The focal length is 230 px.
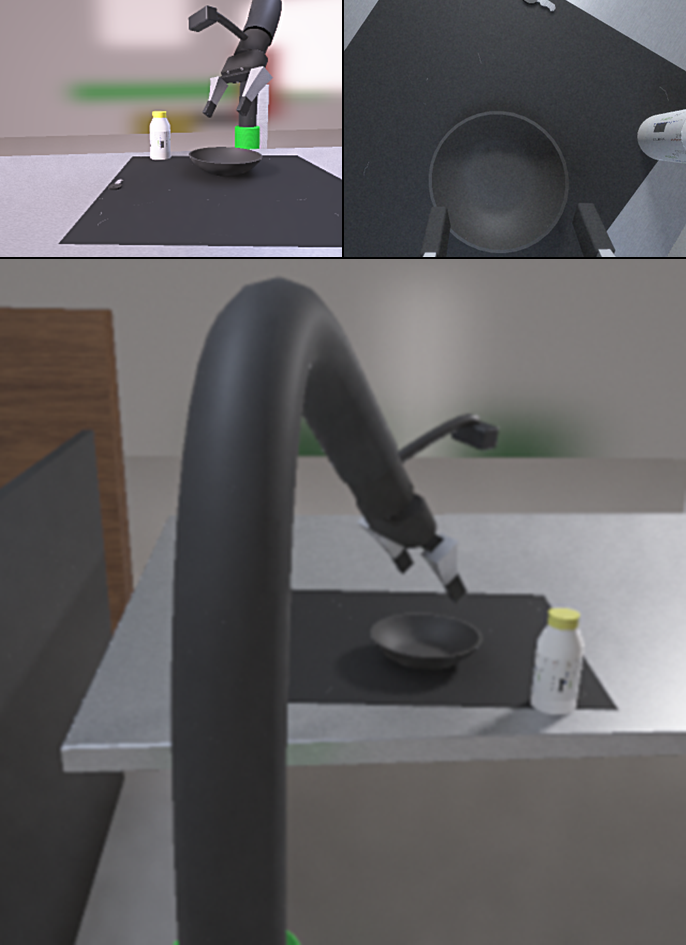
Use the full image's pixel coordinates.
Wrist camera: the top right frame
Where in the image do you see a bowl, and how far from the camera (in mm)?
(499,182), 245 mm

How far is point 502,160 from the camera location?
246 mm

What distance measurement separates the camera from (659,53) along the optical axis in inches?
10.19

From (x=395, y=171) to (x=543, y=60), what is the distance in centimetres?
20.3

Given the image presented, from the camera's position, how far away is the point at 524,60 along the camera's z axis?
0.841 ft

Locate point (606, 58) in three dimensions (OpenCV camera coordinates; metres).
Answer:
(0.093, -0.072, 0.257)

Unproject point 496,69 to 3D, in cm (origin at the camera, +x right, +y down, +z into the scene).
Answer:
(-2.1, -6.4, 25.6)

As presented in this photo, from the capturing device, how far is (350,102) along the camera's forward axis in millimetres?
251

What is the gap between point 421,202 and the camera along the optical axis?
0.808 ft

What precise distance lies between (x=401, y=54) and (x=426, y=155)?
0.120m

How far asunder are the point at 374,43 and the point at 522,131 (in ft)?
0.659

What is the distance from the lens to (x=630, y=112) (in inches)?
10.02

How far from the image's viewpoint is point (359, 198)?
0.246 metres

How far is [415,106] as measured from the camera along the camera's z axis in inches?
9.93
